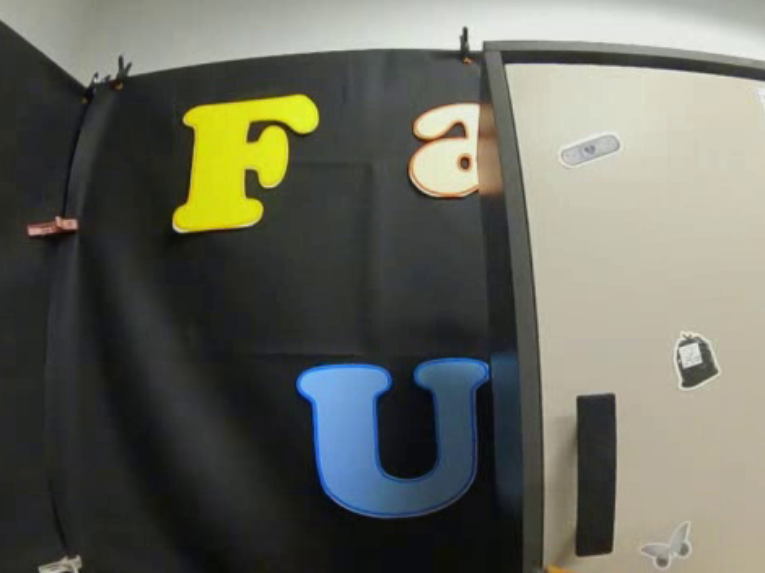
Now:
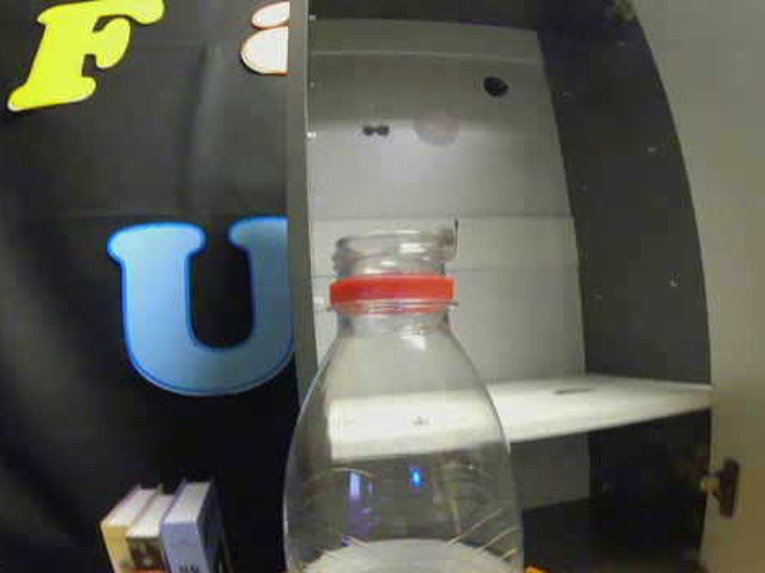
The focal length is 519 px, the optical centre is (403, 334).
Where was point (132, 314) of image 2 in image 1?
[323, 448]
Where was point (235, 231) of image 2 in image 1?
[419, 372]
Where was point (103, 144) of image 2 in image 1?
[278, 274]
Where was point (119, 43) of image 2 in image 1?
[279, 157]
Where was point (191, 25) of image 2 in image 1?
[350, 134]
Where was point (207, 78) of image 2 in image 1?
[377, 201]
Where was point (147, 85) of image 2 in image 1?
[315, 208]
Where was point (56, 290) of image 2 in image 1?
[244, 418]
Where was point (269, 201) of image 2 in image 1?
[455, 341]
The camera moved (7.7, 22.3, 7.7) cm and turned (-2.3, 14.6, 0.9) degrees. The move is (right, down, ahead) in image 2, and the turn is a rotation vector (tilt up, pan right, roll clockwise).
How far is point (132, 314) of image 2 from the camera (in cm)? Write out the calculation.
Match in image 1: (323, 448)
Lens distortion: too large to triangulate
Depth ≈ 74.0 cm
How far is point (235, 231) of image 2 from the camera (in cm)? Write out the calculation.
Match in image 1: (419, 372)
Lens distortion: too large to triangulate
Depth ≈ 78.8 cm
